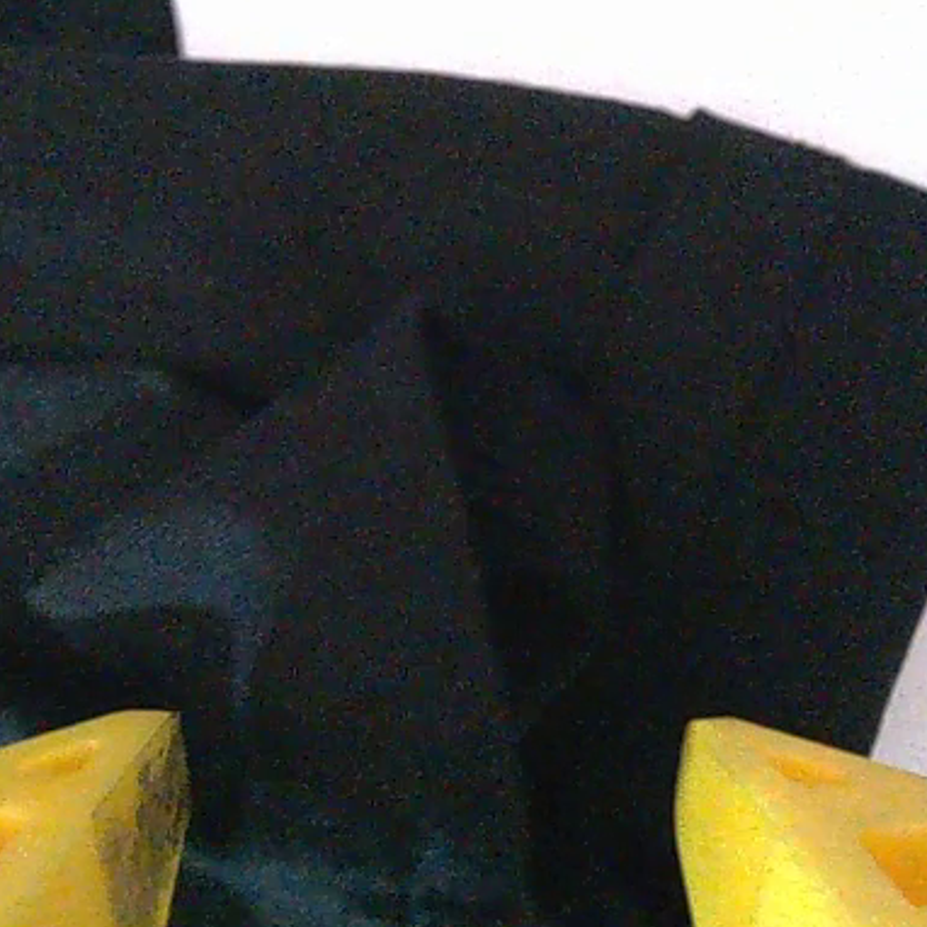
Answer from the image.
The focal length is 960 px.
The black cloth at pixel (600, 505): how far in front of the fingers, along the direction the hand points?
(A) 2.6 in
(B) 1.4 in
(B)
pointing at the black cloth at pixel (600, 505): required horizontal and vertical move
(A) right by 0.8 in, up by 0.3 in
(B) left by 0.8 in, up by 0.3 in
(A)
